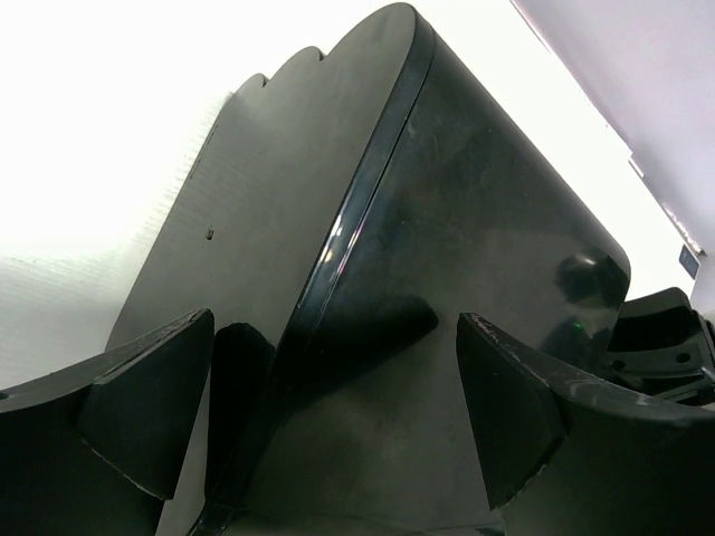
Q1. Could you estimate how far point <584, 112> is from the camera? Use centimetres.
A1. ~52.0 centimetres

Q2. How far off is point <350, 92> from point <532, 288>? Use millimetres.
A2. ~106 millimetres

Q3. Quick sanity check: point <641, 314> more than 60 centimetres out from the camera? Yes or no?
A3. no

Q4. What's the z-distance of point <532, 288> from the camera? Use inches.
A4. ~7.1 inches

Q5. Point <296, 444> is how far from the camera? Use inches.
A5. ~4.9 inches

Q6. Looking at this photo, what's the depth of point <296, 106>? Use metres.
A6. ~0.175 metres

